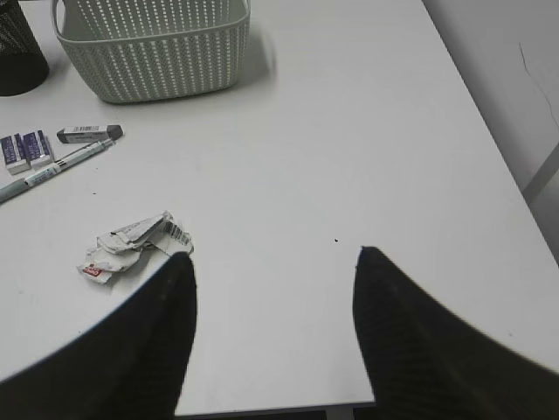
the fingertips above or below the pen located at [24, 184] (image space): Below.
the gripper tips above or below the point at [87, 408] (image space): Above.
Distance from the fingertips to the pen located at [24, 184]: 38.7 centimetres.
